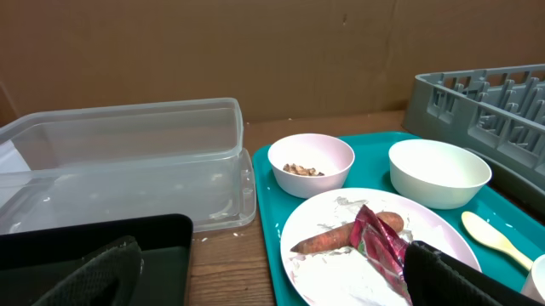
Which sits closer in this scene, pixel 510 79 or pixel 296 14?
pixel 296 14

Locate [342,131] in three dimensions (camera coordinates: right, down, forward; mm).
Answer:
(140, -46, 556)

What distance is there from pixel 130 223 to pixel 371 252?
24.5cm

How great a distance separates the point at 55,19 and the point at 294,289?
583mm

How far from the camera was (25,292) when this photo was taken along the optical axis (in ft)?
0.872

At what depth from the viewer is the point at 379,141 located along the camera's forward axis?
501 mm

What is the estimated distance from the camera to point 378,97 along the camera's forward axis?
627 millimetres

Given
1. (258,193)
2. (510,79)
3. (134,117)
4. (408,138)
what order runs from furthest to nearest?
(510,79) > (408,138) > (134,117) > (258,193)

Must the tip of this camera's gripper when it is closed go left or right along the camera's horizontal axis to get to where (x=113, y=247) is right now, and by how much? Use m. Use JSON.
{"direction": "left", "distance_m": 0.046}

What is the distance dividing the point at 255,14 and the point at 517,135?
452 mm

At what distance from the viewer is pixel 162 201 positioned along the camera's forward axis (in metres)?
0.303

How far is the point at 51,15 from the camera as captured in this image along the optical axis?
476mm

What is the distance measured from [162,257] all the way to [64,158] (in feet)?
0.905

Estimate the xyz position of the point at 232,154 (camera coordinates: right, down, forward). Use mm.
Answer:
(-42, 0, 292)

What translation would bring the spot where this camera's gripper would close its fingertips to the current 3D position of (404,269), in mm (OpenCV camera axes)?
(47, 7, 2)

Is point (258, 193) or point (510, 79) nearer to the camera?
point (258, 193)

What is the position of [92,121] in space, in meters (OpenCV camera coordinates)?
(-0.276, -0.050, 0.419)

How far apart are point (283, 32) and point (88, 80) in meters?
0.389

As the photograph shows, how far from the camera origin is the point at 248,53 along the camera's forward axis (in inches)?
21.46

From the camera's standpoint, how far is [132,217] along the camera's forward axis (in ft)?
1.013

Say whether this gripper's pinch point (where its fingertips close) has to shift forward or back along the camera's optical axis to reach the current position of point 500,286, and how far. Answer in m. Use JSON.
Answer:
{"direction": "back", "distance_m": 0.032}

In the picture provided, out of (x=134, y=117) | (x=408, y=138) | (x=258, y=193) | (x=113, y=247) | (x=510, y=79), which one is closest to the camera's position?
(x=113, y=247)

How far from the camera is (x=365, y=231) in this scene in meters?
0.264

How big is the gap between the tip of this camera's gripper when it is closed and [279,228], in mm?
241

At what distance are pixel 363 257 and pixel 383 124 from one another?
36.5 centimetres

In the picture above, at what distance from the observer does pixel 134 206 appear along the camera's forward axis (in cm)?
30.2

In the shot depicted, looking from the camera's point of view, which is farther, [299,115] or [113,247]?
[299,115]
